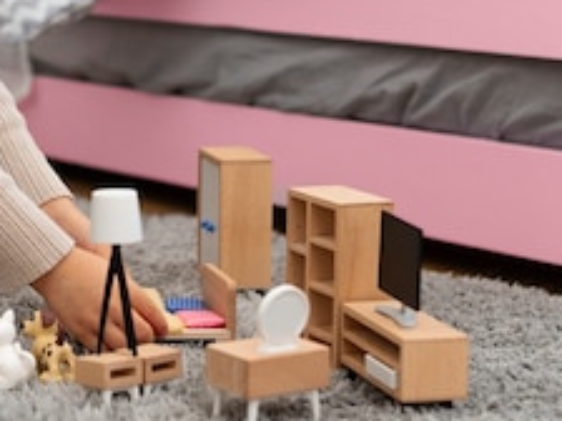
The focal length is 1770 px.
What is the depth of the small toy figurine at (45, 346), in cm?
120.8
